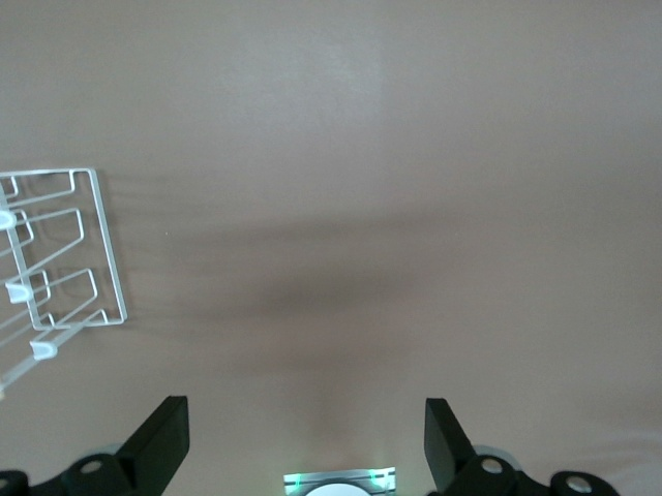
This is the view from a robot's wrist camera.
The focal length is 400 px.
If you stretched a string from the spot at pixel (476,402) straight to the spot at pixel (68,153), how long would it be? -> 73.0 centimeters
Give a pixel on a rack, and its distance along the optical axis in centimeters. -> (65,259), 58.0 centimeters
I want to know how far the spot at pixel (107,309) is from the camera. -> 60.6 centimeters
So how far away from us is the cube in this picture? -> This photo doesn't show any cube.
